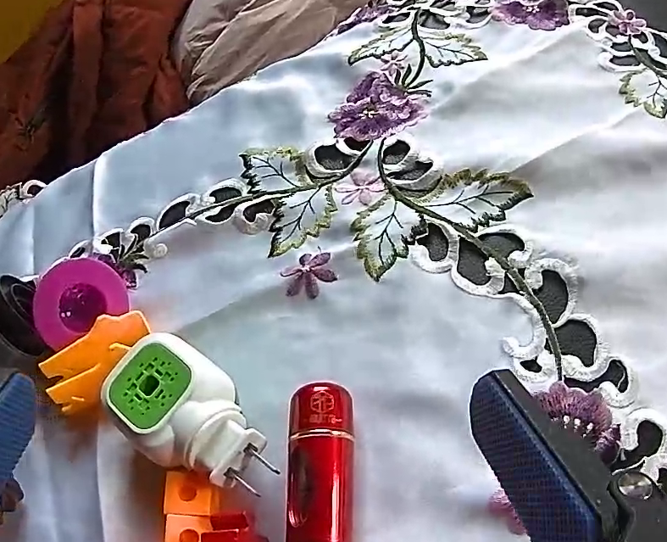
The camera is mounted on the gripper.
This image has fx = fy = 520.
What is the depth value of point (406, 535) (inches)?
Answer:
7.2
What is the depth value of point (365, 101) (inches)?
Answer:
13.0
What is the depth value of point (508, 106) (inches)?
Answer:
11.3
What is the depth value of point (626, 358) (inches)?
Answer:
7.5
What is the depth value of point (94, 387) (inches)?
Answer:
9.7
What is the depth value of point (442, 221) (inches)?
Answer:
10.1
